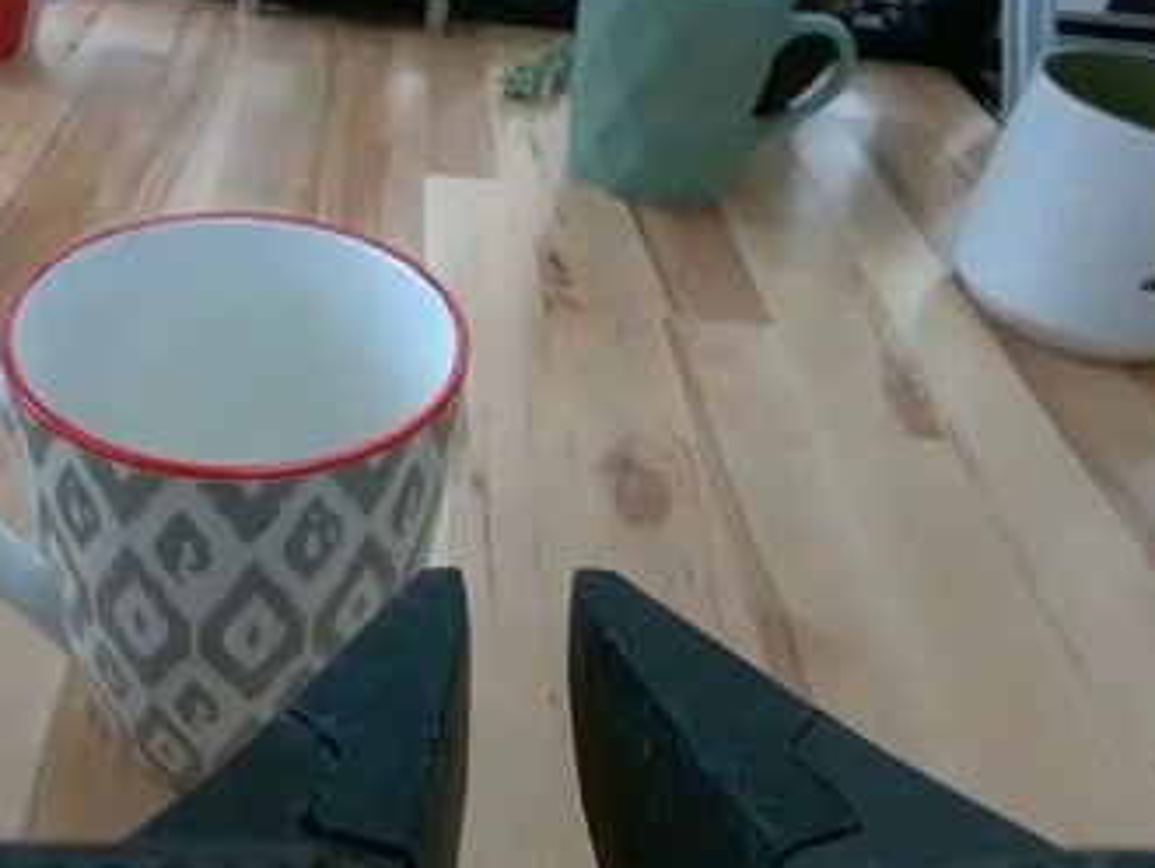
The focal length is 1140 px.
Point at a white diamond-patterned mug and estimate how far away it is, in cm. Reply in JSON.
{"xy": [232, 481], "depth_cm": 17.5}
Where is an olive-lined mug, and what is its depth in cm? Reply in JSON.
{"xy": [1139, 201], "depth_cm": 38.6}
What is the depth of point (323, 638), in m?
0.208
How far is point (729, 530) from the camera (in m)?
0.334
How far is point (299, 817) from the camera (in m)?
0.061
